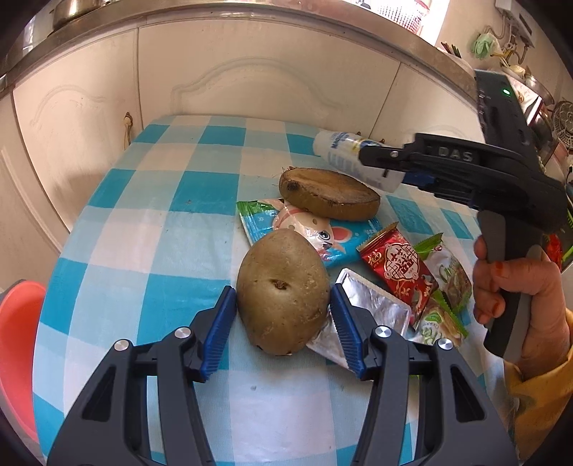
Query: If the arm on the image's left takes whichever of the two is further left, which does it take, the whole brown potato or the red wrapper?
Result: the whole brown potato
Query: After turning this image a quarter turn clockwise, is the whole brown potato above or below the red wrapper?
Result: above
